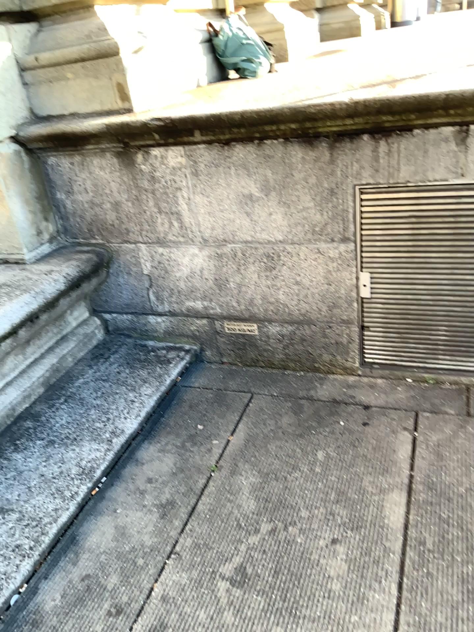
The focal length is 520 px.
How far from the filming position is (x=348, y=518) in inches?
71.7

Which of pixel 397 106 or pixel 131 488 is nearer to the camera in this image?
pixel 397 106

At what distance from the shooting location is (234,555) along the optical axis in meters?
1.75

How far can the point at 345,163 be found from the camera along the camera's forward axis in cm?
207

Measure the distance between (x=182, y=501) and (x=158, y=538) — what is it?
0.59 feet

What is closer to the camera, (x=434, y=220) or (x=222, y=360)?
(x=434, y=220)

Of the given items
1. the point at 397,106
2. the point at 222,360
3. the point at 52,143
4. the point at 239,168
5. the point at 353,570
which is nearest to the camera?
the point at 353,570

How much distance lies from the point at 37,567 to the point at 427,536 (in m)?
1.29

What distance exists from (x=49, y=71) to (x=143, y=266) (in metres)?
1.01

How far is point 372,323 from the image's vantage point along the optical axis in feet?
7.79

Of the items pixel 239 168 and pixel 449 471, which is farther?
pixel 239 168

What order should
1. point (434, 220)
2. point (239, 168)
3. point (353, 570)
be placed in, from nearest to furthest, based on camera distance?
1. point (353, 570)
2. point (434, 220)
3. point (239, 168)

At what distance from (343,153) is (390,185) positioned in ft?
0.73

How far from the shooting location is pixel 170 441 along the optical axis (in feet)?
7.60

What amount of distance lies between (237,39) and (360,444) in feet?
7.59

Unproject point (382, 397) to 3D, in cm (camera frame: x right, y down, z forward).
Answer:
(67, 41, 240)

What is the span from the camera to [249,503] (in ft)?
6.39

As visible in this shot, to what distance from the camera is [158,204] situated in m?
2.49

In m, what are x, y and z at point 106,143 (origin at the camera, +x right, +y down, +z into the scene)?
(-0.59, -0.76, 2.40)

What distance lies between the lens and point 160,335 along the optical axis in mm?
2867

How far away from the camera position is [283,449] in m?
2.18

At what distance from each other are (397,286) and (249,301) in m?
0.71

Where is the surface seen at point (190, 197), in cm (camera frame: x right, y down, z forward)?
(-21, -52, 241)
